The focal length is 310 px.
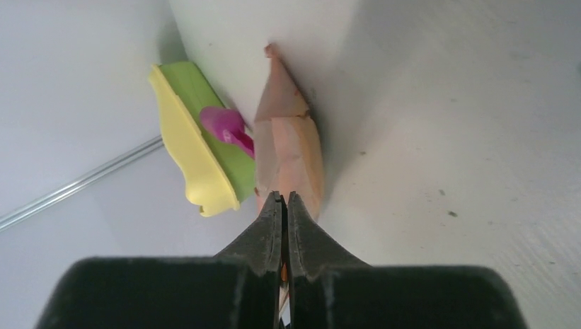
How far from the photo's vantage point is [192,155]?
591 millimetres

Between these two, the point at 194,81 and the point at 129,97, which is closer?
the point at 194,81

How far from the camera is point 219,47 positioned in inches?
17.28

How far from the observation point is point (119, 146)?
92.2cm

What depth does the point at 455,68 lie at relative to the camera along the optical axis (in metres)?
0.130

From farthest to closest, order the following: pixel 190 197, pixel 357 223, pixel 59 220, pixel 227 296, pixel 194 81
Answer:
pixel 59 220 → pixel 194 81 → pixel 190 197 → pixel 357 223 → pixel 227 296

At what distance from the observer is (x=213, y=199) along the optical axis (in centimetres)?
62.1

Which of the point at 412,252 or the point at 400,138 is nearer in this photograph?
the point at 400,138

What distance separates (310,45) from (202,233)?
85.9 centimetres

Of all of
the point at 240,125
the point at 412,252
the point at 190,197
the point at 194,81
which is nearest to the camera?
the point at 412,252

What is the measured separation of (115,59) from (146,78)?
102mm

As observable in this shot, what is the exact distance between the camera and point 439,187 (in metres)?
0.180

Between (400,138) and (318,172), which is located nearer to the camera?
(400,138)

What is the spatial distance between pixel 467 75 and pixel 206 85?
1.992ft

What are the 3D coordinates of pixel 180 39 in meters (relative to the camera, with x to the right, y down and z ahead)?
(-0.257, -0.291, 0.703)

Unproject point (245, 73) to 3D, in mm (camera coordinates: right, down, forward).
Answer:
(-58, -117, 392)

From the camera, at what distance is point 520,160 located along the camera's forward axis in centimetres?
12.6

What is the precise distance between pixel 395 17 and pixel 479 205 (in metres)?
0.105

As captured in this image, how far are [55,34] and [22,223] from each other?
2.251ft

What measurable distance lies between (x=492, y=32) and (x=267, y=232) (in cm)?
10.6

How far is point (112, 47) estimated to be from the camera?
2.036 feet

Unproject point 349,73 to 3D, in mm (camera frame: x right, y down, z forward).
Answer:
(39, -59, 198)

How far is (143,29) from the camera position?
0.626m
